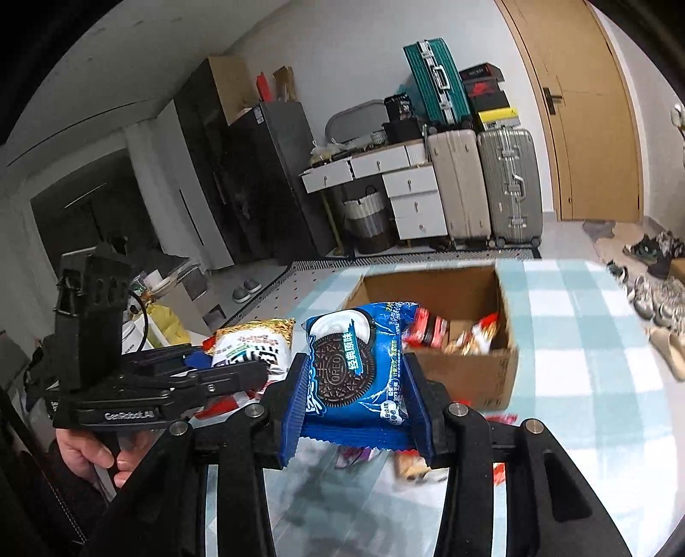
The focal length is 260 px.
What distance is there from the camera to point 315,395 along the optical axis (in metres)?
0.105

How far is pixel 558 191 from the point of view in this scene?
1.580 m

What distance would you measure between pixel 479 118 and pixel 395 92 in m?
0.784

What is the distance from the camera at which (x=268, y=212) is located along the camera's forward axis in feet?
7.614

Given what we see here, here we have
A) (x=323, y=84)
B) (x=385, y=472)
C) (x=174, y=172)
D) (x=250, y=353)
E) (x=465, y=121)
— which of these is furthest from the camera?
(x=174, y=172)

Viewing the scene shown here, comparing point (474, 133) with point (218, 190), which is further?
point (218, 190)

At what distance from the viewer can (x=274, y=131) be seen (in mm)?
1805

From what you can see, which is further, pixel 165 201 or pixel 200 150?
pixel 165 201

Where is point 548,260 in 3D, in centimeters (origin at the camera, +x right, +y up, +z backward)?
(44.4, 8.1, -48.0)

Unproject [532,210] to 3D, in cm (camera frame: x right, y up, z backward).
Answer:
(117.6, 57.1, -138.8)

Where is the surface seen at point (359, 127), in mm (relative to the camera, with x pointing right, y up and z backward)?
(39, 1427, -1895)

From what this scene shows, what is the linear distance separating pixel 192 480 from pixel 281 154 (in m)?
2.300

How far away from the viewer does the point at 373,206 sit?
1965mm

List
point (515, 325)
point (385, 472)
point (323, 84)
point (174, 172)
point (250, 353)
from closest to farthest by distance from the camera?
point (250, 353), point (385, 472), point (515, 325), point (323, 84), point (174, 172)

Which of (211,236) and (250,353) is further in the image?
(211,236)

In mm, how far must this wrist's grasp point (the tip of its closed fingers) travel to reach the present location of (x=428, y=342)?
238

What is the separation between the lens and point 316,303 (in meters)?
0.642

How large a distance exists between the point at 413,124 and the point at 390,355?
6.131 feet

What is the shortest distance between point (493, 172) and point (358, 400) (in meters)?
1.800

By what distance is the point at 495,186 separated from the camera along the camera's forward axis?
145.4 cm

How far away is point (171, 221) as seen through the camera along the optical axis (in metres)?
2.833

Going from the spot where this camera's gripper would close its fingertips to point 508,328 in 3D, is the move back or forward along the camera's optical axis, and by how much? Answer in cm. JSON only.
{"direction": "forward", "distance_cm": 9.9}

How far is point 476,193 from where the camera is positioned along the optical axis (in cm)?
154.2

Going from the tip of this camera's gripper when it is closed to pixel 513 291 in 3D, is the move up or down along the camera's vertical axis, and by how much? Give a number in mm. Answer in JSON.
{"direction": "up", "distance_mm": 45}

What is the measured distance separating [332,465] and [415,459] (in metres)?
0.106

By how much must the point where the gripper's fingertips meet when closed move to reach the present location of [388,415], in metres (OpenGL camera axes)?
(0.012, -0.010, 0.034)

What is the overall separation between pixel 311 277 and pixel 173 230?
2369 millimetres
